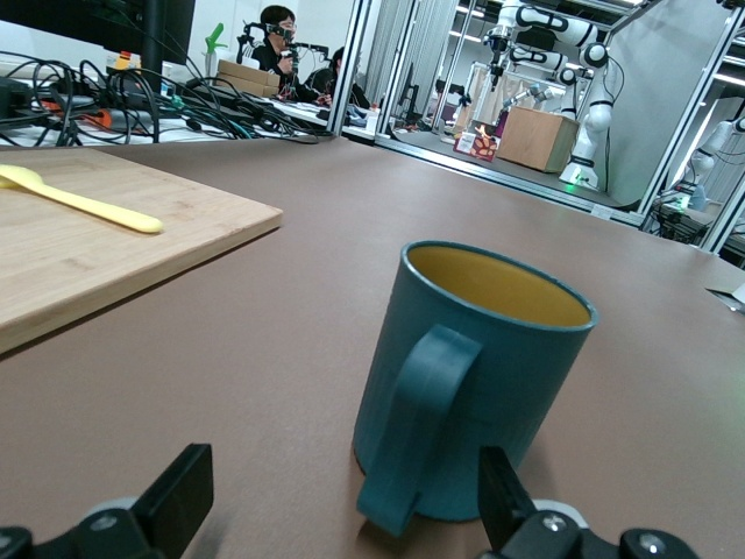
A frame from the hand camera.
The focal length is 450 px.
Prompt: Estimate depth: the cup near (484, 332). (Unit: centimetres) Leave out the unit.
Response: 14.0

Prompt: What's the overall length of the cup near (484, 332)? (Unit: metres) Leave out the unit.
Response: 0.112

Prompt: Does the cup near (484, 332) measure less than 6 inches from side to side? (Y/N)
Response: Y

